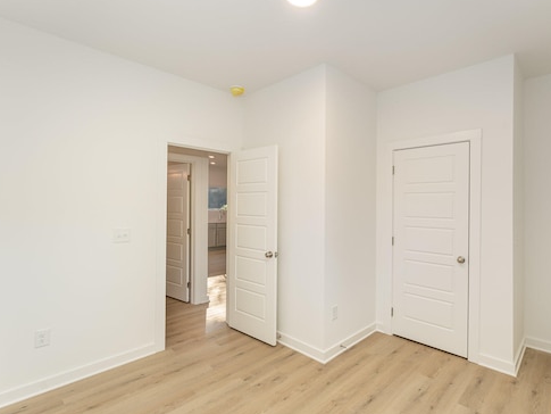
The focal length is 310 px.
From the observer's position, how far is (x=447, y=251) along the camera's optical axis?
2824mm

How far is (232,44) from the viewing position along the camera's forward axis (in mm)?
2589

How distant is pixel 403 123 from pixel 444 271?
5.15ft

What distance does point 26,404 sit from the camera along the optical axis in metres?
2.41

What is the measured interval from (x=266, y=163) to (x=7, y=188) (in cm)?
199

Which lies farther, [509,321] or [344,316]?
[344,316]

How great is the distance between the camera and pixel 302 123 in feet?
9.98

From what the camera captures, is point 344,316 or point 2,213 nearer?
point 2,213

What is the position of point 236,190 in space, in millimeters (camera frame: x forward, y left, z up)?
(3604, 412, 188)

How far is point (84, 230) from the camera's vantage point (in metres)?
2.75

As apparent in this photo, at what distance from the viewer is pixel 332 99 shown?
2885 mm

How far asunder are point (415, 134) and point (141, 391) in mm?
3306

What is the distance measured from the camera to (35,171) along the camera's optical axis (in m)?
2.54

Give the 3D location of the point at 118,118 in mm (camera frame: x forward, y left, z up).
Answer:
(2924, 1352, 775)

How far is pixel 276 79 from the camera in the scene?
323 centimetres

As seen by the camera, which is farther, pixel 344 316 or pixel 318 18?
pixel 344 316

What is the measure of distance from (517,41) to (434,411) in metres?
2.81

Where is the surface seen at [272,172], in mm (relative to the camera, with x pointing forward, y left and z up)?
(3184, 15, 352)

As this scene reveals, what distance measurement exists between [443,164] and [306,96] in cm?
148

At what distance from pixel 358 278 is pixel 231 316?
1.56 metres

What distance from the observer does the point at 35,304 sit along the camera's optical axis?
255 cm
